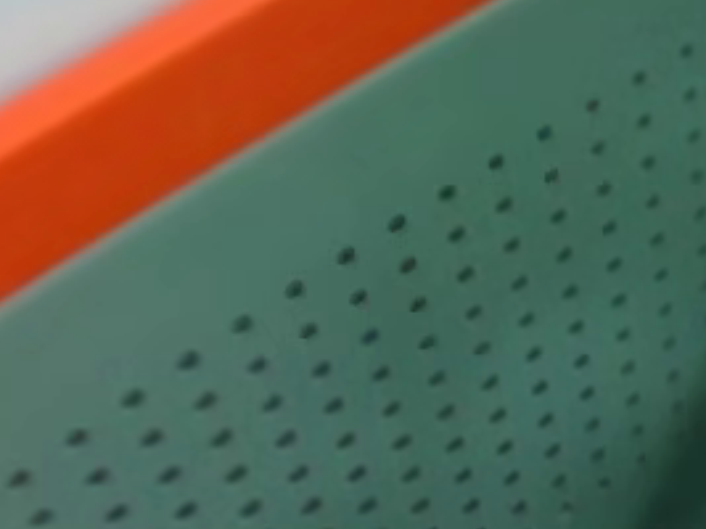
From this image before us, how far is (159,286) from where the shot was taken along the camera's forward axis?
0.776 feet

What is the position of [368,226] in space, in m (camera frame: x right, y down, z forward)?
(0.002, -0.006, 0.255)

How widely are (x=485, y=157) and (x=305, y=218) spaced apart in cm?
3.4

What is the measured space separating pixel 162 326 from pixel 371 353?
0.044 meters

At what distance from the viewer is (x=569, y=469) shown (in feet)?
1.075

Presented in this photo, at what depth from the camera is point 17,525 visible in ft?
0.811

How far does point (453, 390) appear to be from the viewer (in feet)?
0.954

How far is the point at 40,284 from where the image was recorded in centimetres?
22.4

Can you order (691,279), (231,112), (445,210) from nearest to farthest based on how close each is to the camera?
(231,112) → (445,210) → (691,279)

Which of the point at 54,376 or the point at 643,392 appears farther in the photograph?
the point at 643,392

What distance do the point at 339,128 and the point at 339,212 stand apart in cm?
1.6

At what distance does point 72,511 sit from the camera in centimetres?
25.3

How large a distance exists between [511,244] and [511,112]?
0.029 metres

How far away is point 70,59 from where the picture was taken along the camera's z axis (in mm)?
220

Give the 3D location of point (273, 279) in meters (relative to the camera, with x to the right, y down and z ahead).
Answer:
(-0.012, 0.002, 0.249)

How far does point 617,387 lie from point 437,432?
45 millimetres

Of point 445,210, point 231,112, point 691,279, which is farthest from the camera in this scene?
point 691,279

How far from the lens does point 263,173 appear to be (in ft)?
0.774

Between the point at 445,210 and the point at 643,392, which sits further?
the point at 643,392

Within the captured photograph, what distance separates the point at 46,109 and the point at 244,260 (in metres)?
0.044

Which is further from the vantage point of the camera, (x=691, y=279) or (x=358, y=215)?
(x=691, y=279)

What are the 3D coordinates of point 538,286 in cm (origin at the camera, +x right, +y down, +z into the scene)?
(3.3, 0.4, 28.8)

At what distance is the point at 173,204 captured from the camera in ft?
0.753
